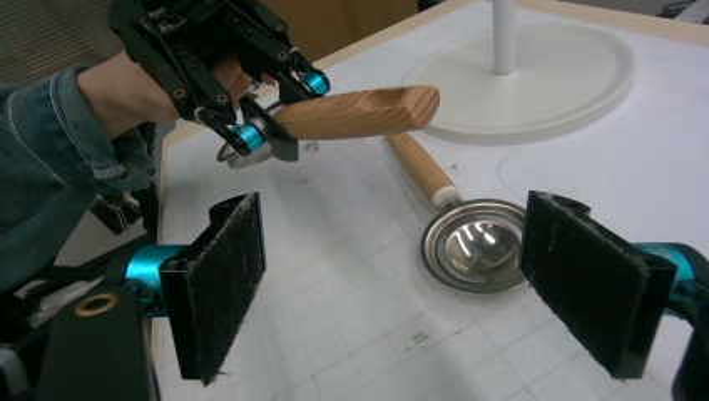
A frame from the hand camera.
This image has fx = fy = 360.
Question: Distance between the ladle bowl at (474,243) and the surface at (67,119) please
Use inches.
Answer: 12.2 in

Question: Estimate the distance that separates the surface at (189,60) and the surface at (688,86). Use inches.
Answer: 14.3 in

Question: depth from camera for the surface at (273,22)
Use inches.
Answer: 8.6 in

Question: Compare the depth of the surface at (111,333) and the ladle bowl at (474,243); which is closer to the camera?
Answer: The surface at (111,333)

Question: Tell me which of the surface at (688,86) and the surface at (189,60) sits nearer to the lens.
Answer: The surface at (189,60)

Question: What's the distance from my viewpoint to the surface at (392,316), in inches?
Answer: 8.6 in

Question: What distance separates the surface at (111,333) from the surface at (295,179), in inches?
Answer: 11.9 in

